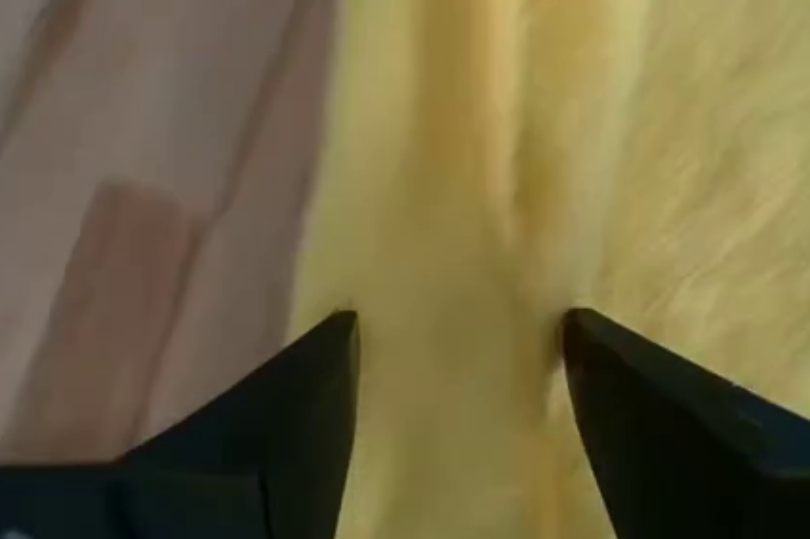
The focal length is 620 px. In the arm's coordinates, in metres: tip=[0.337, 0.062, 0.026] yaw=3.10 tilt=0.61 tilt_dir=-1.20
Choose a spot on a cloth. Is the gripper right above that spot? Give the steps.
Cloth: pixel (506, 212)
Where the gripper would land: (495, 339)
Gap right in the image ~ 0.004 m
Gap up in the image ~ 0.029 m
Image right, in the arm's axes = (cos(yaw), sin(yaw)) = (cos(3.10), sin(3.10)) = (-0.999, 0.042)
Image up, in the arm's axes = (-sin(yaw), cos(yaw)) = (-0.042, -0.999)
Move = gap right * image right + gap up * image up = 0.004 * (-0.999, 0.042) + 0.029 * (-0.042, -0.999) = (-0.005, -0.029) m
New position = tip + move = (0.337, 0.062) + (-0.005, -0.029) = (0.332, 0.033) m
Length of the move = sqrt((-0.005)**2 + (-0.029)**2) = 0.029 m
Lined up (within 0.02 m)? 0.029 >= 0.02, so no
